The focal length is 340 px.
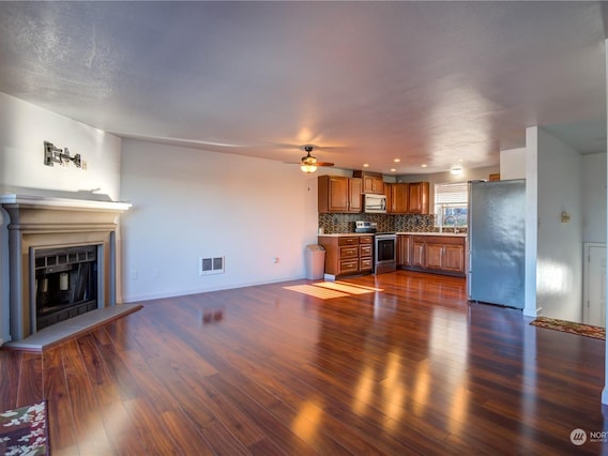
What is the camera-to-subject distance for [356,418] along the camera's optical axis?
2.07 m

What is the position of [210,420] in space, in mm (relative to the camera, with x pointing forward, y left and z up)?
(2054, 563, -1156)

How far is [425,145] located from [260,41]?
362 centimetres

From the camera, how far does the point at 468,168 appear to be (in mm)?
7543

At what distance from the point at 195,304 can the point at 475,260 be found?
410 centimetres

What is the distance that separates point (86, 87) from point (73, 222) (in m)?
1.62

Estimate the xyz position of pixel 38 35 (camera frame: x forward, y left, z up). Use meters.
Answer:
(2.16, 1.68, 1.21)

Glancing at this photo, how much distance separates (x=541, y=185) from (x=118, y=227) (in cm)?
570

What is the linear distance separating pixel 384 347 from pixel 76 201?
358 centimetres

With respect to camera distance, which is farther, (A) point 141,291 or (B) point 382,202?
(B) point 382,202

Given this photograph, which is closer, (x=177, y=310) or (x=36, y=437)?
(x=36, y=437)

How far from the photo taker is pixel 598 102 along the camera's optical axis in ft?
10.7

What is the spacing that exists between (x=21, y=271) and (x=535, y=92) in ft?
16.7

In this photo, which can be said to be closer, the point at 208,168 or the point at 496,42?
the point at 496,42

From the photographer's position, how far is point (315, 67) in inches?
101

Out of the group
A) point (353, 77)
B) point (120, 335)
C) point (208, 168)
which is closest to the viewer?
point (353, 77)

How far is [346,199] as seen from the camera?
7.51m

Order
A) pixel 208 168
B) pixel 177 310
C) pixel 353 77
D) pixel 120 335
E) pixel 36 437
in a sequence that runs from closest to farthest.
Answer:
1. pixel 36 437
2. pixel 353 77
3. pixel 120 335
4. pixel 177 310
5. pixel 208 168

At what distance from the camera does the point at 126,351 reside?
314cm

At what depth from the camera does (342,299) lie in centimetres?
525

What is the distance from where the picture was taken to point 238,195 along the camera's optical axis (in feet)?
20.0

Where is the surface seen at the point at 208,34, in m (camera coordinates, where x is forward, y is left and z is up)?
(2.12, 0.59, 1.20)

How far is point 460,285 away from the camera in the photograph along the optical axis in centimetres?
644
